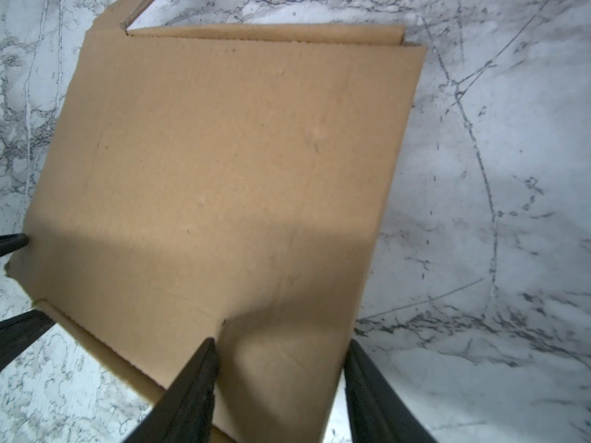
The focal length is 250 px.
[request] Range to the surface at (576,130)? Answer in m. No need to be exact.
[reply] about 0.11 metres
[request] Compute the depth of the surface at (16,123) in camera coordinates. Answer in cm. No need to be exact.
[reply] about 24 centimetres
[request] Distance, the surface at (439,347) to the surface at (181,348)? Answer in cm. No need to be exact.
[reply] about 11 centimetres
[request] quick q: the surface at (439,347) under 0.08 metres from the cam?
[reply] no
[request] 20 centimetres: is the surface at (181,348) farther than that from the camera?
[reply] no
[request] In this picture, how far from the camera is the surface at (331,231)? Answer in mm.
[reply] about 91 millimetres
